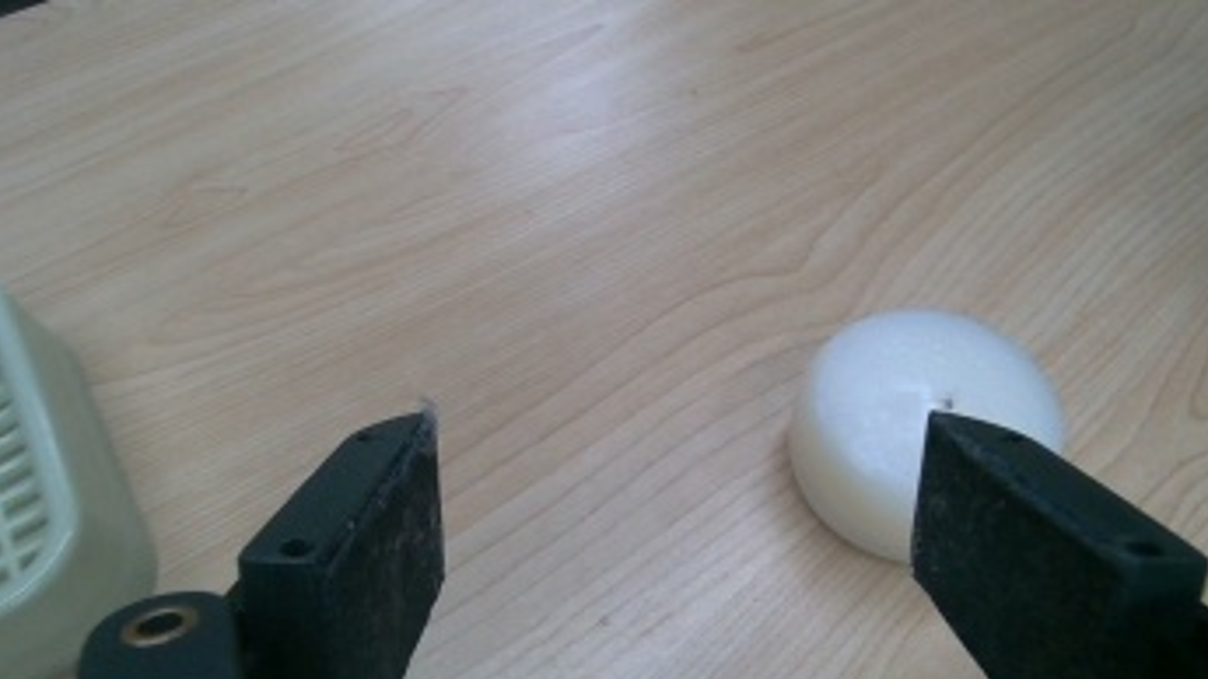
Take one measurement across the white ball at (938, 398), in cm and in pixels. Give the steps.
Physical span: about 6.6 cm
Endpoints: (807, 495), (1013, 344)
Apparent span = sqrt((1013 - 807)^2 + (495 - 344)^2) = 255 px
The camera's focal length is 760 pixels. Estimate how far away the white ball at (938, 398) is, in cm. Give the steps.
Distance = focal length * physical span / apparent span = 760 * 6.6 / 255 = 19.7 cm
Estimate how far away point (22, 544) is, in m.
0.199
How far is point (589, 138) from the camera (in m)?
0.300
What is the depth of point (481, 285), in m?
0.262
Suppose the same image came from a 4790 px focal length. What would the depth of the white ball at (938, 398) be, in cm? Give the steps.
Distance = focal length * physical span / apparent span = 4790 * 6.6 / 255 = 124.0 cm
